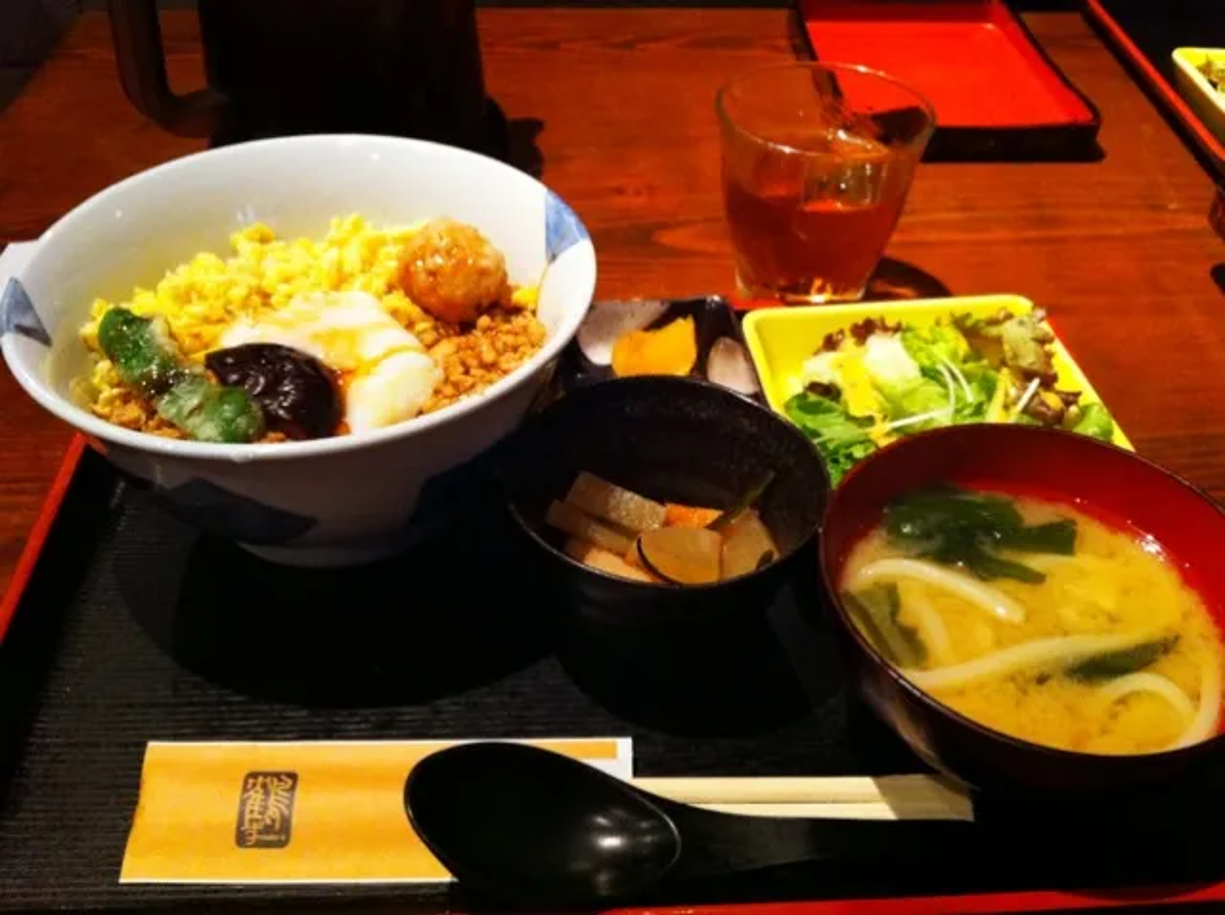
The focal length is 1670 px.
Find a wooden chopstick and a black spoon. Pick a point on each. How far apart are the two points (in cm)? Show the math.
Wooden chopstick: pixel (822, 795), depth ≈ 42.8 cm
Black spoon: pixel (617, 829), depth ≈ 41.6 cm
Difference across the image ≈ 5.3 cm
Depth difference = 42.8 - 41.6 = 1.2 cm
Distance = sqrt(difference across the image^2 + depth difference^2) = sqrt(5.3^2 + 1.2^2) = 5.4 cm
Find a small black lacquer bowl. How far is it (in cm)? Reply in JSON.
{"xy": [665, 468], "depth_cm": 49.2}
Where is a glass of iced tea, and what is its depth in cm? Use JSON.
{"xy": [816, 175], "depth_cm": 57.6}
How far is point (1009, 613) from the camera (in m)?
0.442
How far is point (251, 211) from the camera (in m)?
0.526
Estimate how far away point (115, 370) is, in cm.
47.4
